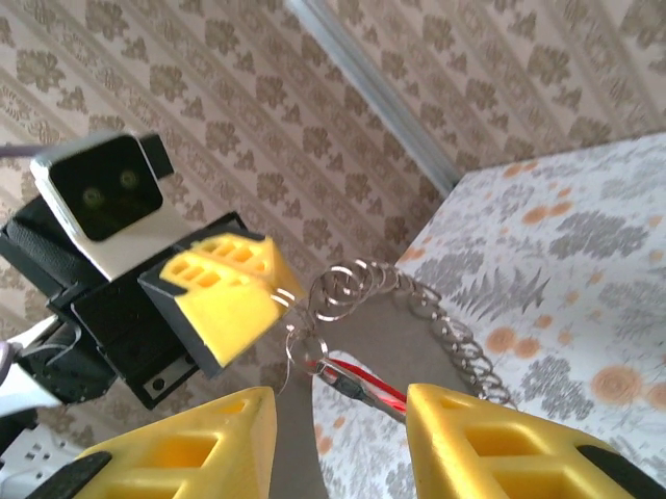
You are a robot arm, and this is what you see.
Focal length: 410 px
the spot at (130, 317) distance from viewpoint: 19cm
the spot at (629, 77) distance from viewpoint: 55cm
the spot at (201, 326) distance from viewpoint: 16cm
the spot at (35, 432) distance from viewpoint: 43cm
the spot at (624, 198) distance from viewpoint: 53cm
